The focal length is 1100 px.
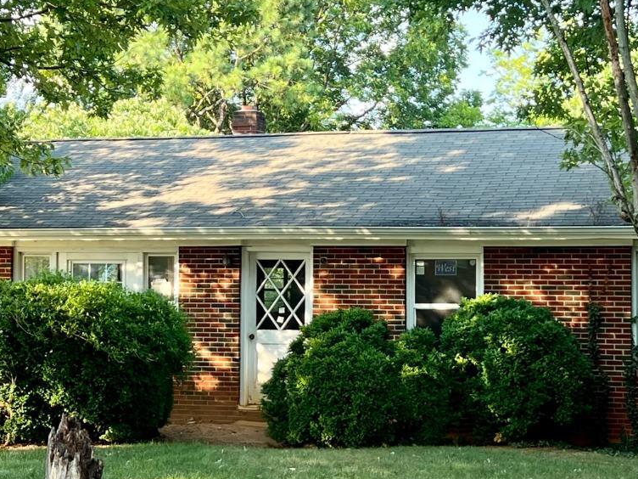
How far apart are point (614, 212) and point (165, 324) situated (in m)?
5.86

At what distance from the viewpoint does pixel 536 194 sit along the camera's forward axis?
1504 centimetres

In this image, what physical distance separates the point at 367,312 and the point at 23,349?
422 centimetres

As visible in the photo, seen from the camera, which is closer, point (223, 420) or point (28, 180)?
point (223, 420)

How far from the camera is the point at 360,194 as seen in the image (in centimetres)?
1594

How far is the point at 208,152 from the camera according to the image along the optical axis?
1947cm

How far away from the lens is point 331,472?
10998 millimetres

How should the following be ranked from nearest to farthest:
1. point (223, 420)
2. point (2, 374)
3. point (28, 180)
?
1. point (2, 374)
2. point (223, 420)
3. point (28, 180)

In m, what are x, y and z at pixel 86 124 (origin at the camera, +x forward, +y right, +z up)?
(41.15, -8.68, 4.29)

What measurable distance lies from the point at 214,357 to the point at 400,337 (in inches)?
131

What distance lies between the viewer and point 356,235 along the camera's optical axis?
1463cm

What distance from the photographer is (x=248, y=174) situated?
17714 millimetres

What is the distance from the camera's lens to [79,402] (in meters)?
13.1

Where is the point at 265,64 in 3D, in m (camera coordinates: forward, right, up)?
(35.27, -1.70, 5.60)

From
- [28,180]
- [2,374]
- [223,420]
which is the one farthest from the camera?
[28,180]

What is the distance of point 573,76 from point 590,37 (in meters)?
1.95

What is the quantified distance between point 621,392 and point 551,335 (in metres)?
1.41

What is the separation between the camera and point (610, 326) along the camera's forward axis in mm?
14015

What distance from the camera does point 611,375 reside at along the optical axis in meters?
14.0

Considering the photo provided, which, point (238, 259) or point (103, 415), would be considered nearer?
point (103, 415)

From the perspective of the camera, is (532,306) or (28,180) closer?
(532,306)

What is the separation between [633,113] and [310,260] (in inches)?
310

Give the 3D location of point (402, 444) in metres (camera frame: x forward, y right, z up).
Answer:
(13.35, 1.02, -2.50)
